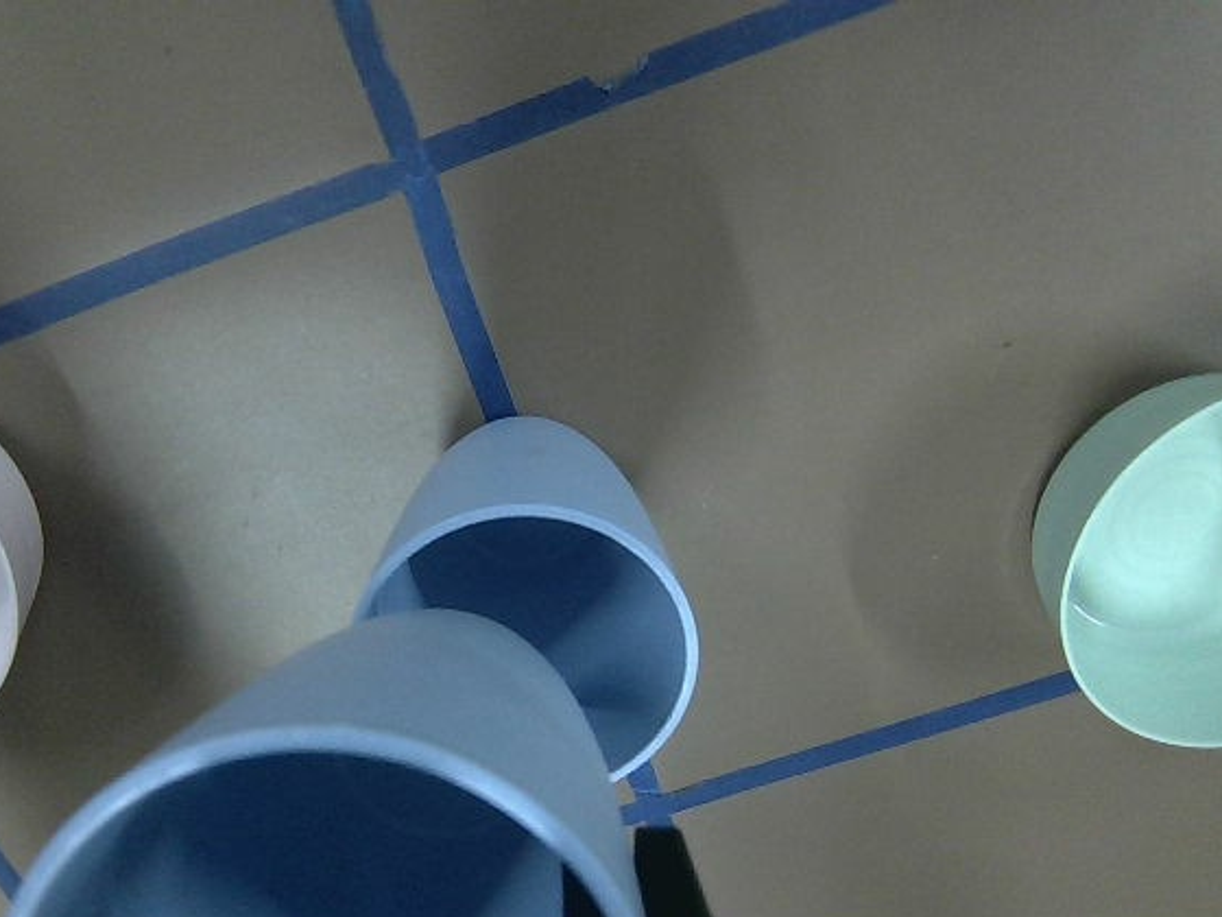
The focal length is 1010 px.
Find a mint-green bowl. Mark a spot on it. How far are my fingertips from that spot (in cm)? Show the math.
Where the fingertips would meet: pixel (624, 889), depth ≈ 16.0 cm
Mint-green bowl: pixel (1140, 518), depth ≈ 32.8 cm
Forward = object depth − fingertip depth = 32.8 − 16.0 = 16.8 cm
Right of the fingertips ≈ 17.9 cm
Down from the fingertips ≈ -5.9 cm
Straight-line distance = √(forward² + right² + down²) = √(16.8² + 17.9² + (-5.9)²) = 25.2 cm
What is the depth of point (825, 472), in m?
0.321
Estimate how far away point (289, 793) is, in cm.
19.6
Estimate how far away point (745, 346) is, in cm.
30.4
